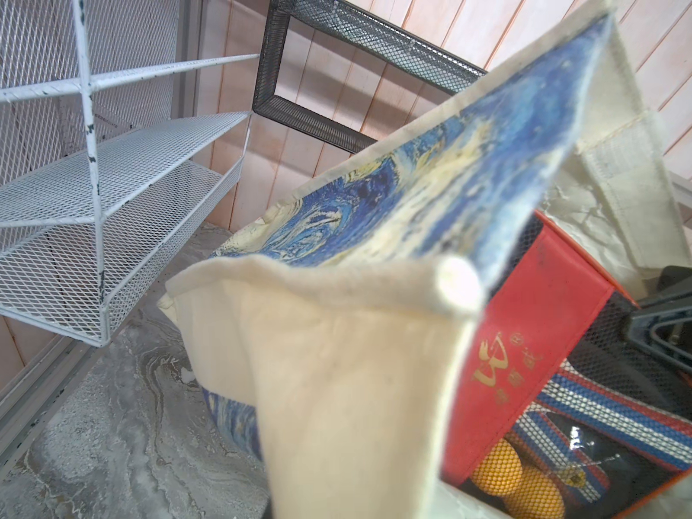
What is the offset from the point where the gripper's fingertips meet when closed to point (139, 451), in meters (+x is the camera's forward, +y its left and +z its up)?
(0.174, 0.198, -0.127)

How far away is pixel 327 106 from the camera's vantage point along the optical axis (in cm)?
48.0

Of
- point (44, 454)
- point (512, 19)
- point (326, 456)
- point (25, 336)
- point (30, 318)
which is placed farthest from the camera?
point (512, 19)

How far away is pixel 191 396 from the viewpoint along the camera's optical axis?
0.324m

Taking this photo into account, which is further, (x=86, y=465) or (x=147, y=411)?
(x=147, y=411)

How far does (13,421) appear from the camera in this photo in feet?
0.857

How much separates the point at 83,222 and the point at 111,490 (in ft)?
0.806

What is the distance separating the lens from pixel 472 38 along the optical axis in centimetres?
44.7

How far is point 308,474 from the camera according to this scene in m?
0.061

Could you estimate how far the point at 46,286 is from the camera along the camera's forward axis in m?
0.212

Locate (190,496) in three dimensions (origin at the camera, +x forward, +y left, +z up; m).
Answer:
(0.262, 0.151, -0.214)

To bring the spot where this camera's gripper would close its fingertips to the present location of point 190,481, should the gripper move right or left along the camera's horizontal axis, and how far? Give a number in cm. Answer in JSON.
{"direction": "left", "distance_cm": 14.6}

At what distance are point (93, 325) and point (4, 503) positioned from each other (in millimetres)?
162

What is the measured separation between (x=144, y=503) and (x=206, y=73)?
534 millimetres

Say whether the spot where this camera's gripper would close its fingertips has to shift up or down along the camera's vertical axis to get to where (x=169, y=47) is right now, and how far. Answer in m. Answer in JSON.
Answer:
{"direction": "up", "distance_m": 0.313}

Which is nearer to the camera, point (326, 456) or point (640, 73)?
point (326, 456)

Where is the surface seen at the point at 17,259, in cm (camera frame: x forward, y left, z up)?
(21.6, 27.2, 0.0)

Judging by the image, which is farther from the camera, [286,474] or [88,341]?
[88,341]

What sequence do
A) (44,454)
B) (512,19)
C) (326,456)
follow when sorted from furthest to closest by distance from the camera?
(512,19)
(44,454)
(326,456)

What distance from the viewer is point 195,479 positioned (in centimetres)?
27.3

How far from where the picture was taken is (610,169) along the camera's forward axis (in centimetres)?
16.6

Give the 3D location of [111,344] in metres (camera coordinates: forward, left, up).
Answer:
(0.327, 0.286, -0.098)

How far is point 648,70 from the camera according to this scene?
472 millimetres

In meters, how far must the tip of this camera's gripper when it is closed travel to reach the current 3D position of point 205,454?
0.279

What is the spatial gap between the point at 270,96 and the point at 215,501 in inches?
18.11

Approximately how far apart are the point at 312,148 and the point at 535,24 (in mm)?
355

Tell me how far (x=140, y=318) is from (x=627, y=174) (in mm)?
479
